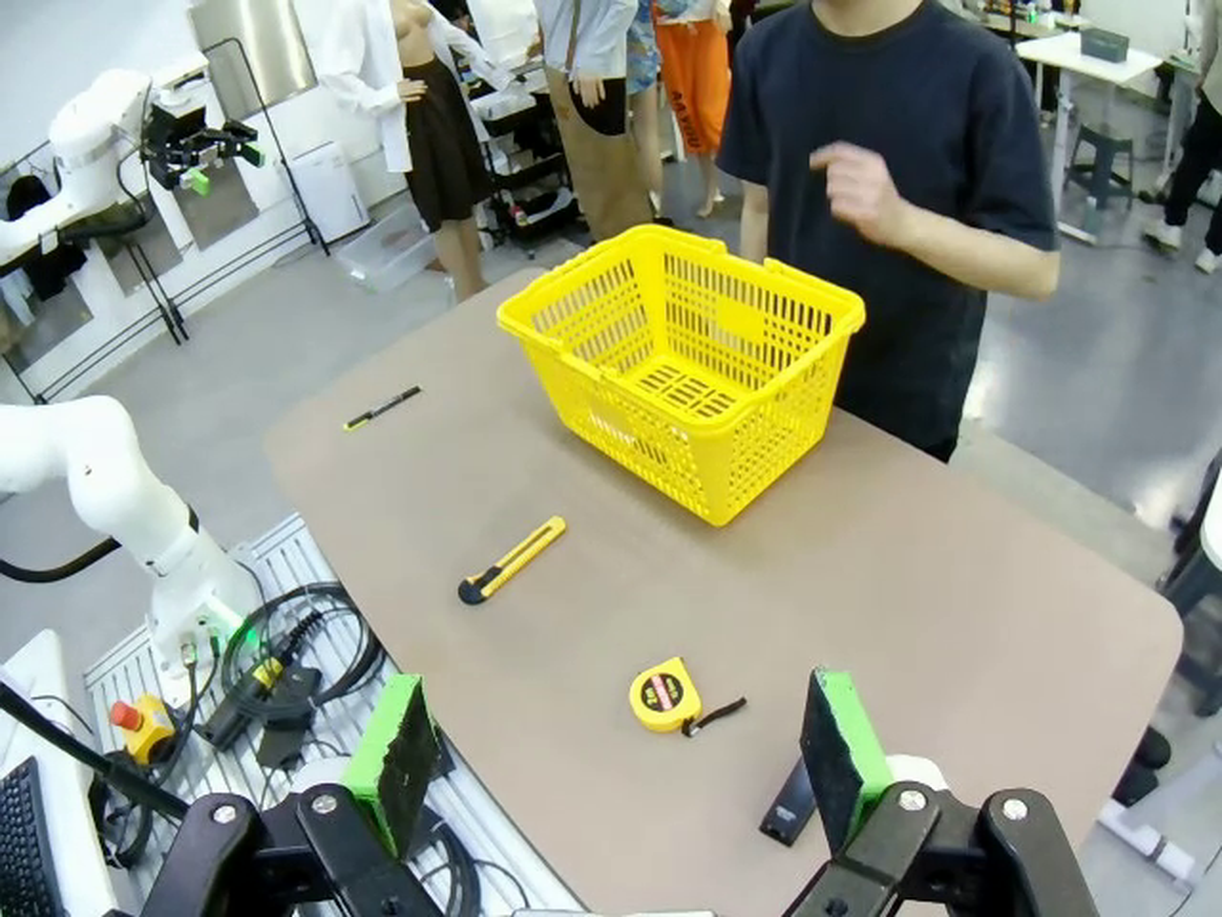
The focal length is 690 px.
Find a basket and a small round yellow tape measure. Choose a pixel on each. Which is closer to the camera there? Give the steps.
Basket: at (690, 358), depth ≈ 92.9 cm
Small round yellow tape measure: at (663, 698), depth ≈ 60.0 cm
Depths: 60.0 < 92.9
Answer: small round yellow tape measure
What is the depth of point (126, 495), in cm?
71.0
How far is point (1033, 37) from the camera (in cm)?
277.8
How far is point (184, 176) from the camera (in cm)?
69.0
